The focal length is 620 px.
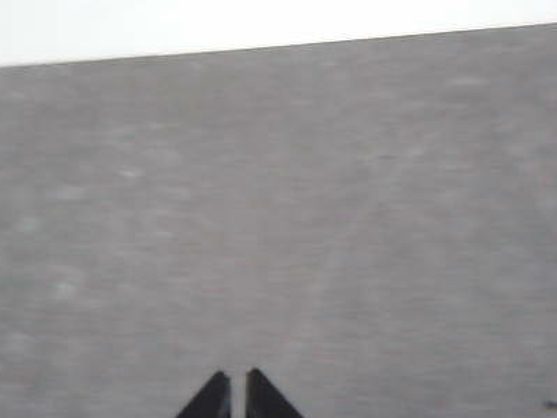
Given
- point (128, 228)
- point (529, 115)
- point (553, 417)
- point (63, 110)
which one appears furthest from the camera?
point (63, 110)

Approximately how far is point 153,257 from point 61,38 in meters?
0.40

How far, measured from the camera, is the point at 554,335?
0.999 feet

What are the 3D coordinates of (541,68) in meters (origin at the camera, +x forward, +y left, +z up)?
(0.622, -0.247, 0.132)

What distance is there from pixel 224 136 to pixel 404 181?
0.15 m

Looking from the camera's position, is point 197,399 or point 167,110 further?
point 167,110

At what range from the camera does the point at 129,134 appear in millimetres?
517

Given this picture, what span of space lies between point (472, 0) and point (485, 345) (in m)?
0.50

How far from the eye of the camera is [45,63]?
2.224ft

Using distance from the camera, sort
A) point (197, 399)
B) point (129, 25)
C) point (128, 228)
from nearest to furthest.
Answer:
point (197, 399) < point (128, 228) < point (129, 25)

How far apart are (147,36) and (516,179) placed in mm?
418

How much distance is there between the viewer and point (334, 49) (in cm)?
69.3

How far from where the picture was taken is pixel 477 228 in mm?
384

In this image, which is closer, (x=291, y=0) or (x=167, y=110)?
(x=167, y=110)

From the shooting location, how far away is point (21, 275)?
350 mm

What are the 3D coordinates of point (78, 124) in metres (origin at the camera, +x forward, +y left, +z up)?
(0.538, 0.173, 0.074)

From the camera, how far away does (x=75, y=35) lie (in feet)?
2.19

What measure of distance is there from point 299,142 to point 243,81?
0.15m

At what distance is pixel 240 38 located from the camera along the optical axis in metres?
0.69

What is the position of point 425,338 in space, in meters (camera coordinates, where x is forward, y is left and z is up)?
(0.303, -0.070, -0.062)

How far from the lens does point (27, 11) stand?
648mm

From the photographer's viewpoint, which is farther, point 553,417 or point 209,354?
point 209,354

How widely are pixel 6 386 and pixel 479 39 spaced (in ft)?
1.99
